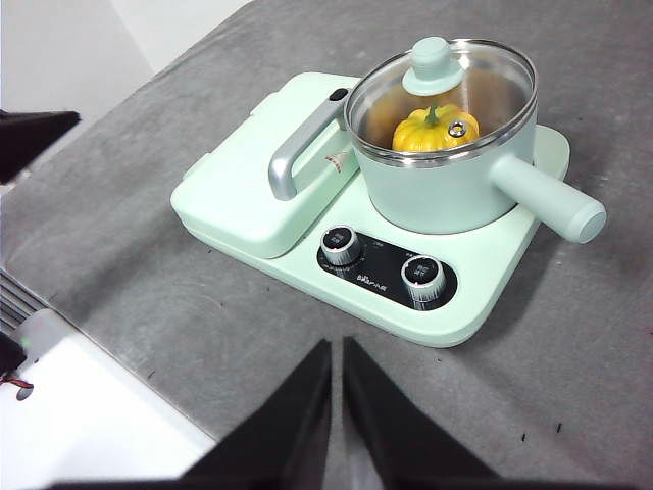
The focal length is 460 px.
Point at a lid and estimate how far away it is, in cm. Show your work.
Location: (480, 76)
Endpoints: (347, 102), (535, 102)
Span in the image = 535 − 347 = 188 px
Real span ≈ 15.7 cm
Distance = focal length × real span ÷ span in the image = 460 × 15.7 ÷ 188 = 38.4 cm
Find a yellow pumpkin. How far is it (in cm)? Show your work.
Location: (422, 132)
Endpoints: (395, 129), (477, 125)
Span in the image = √((477 − 395)² + (129 − 125)²) = 82 px
Real span ≈ 7.6 cm
Distance = focal length × real span ÷ span in the image = 460 × 7.6 ÷ 82 = 42.6 cm
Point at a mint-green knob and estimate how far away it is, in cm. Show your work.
Location: (434, 74)
Endpoints: (403, 84), (450, 55)
Span in the image = √((450 − 403)² + (84 − 55)²) = 55 px
Real span ≈ 4.3 cm
Distance = focal length × real span ÷ span in the image = 460 × 4.3 ÷ 55 = 36.0 cm
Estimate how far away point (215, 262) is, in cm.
54.0
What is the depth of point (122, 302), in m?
0.543
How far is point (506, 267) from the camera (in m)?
0.366
